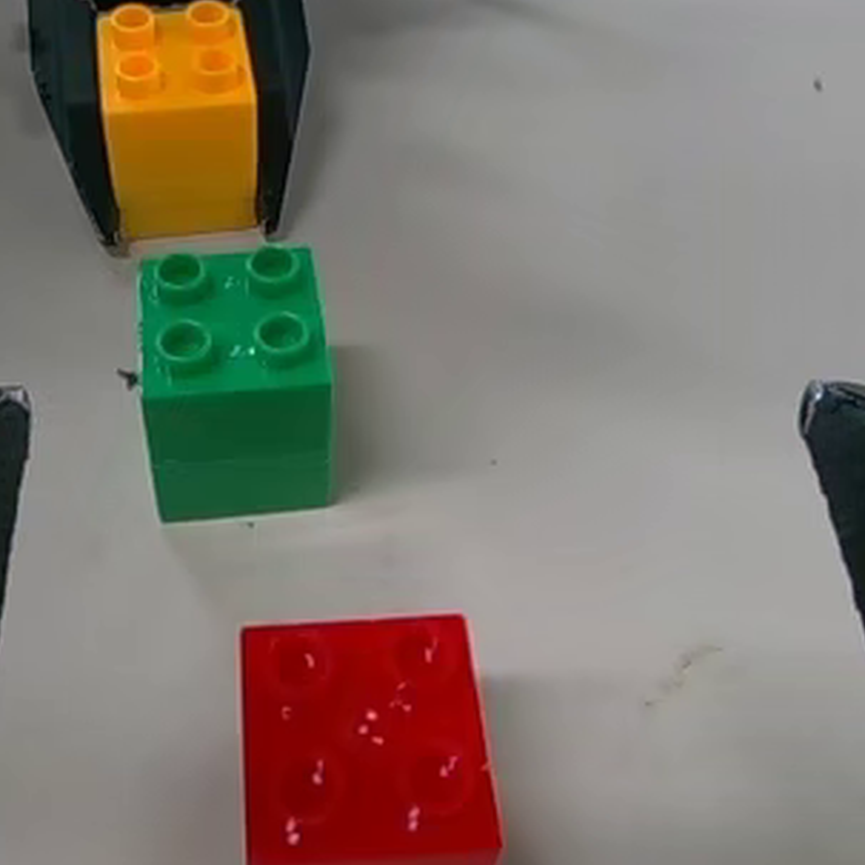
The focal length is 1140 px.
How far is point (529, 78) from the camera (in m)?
0.280
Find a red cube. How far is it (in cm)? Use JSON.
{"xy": [372, 829], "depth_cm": 13.3}
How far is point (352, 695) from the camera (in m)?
0.142
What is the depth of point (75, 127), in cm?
22.9
